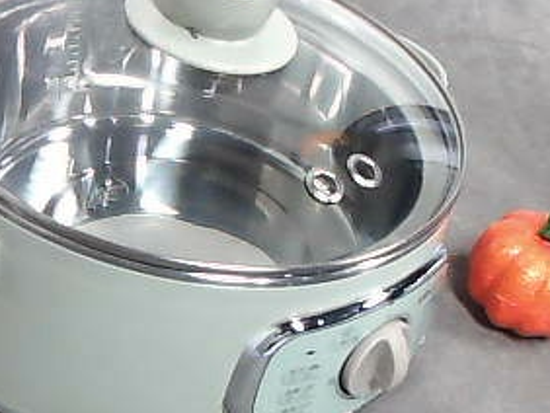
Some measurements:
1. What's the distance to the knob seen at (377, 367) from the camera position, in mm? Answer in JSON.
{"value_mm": 373}
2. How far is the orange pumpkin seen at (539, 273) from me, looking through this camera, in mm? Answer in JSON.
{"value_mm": 514}
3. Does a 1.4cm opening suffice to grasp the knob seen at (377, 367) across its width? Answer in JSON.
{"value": false}
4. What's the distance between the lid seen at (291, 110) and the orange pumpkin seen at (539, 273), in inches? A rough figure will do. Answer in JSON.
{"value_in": 7}
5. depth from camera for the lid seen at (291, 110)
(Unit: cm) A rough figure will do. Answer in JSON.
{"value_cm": 48}
